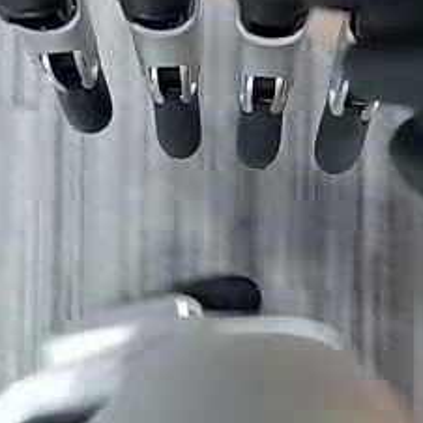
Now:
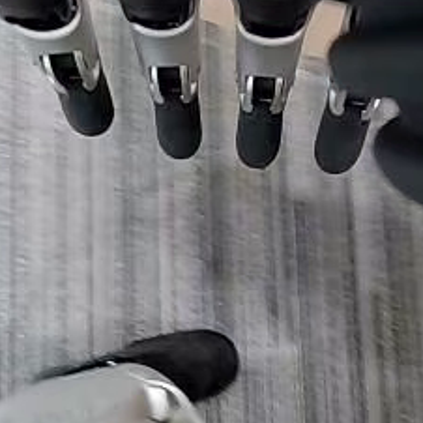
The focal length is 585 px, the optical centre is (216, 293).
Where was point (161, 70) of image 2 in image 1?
on the gripper
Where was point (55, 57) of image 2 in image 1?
on the gripper
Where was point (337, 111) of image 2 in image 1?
on the gripper
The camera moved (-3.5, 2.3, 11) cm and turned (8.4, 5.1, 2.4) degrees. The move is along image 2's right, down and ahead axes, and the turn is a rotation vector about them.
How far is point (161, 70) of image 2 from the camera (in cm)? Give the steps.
In image 1: it moves with the camera, so can't triangulate
Depth: about 16.0 cm
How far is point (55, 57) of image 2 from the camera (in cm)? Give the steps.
In image 1: it moves with the camera, so can't triangulate
Depth: about 14.2 cm
